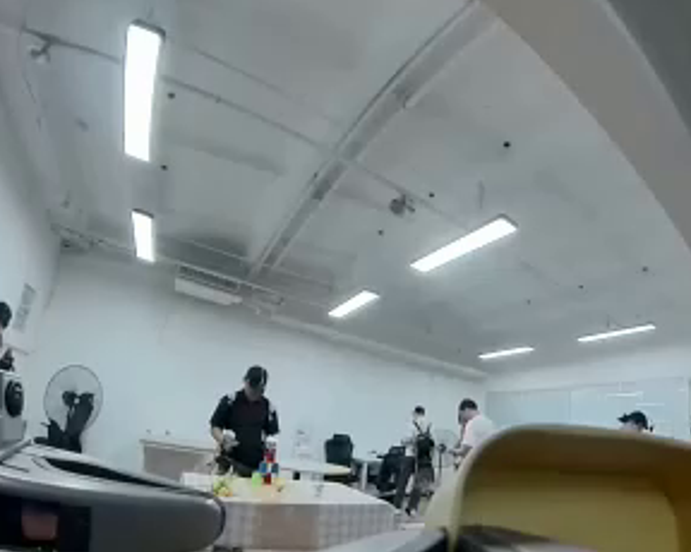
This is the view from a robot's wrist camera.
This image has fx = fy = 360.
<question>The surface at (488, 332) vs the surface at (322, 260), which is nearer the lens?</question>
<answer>the surface at (322, 260)</answer>
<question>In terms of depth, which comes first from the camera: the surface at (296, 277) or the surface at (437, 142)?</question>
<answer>the surface at (437, 142)</answer>
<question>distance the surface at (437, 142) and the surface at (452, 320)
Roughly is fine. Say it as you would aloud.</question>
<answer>four hundred forty-two centimetres</answer>
